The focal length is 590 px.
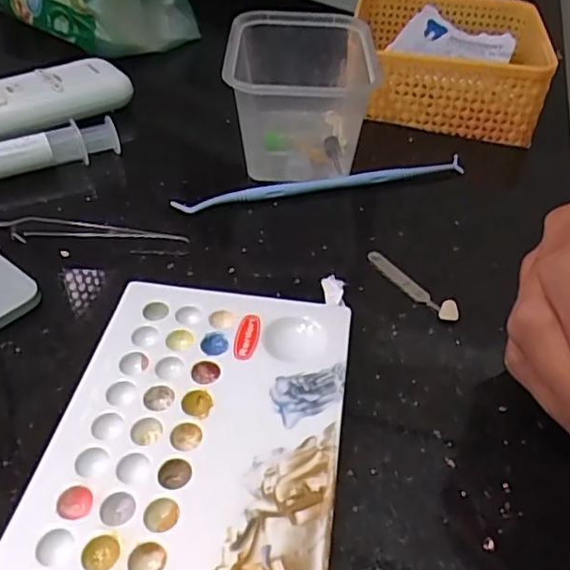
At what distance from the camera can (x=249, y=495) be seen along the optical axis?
0.599 ft

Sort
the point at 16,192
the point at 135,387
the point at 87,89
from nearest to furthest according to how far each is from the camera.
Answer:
the point at 135,387 < the point at 16,192 < the point at 87,89

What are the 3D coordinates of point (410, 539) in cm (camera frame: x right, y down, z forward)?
(4.0, 8.0, 18.4)

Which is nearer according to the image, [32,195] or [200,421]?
[200,421]

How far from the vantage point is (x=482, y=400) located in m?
0.225

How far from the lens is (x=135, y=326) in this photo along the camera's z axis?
0.765 ft

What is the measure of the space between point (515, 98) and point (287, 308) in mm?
226

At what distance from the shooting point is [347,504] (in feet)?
0.629

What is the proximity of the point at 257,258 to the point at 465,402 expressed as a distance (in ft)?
0.382

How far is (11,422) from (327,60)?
0.281 m

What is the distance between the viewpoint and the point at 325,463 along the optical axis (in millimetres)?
191

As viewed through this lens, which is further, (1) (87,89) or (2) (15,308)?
(1) (87,89)

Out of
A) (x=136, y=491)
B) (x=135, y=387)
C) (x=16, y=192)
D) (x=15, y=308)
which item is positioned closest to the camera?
(x=136, y=491)

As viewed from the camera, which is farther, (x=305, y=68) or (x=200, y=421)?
(x=305, y=68)

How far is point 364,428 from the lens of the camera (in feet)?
0.702

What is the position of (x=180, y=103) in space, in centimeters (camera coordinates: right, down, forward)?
(-8.0, -13.8, 45.9)

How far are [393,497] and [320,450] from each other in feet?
0.096

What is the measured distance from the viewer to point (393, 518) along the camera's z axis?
0.620 ft

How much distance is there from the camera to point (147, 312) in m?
0.240

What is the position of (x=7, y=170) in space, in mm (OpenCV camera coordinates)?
(-146, -60, 321)

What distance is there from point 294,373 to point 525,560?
0.315 feet

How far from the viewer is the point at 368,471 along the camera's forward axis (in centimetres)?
20.1

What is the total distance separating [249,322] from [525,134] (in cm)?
25.1
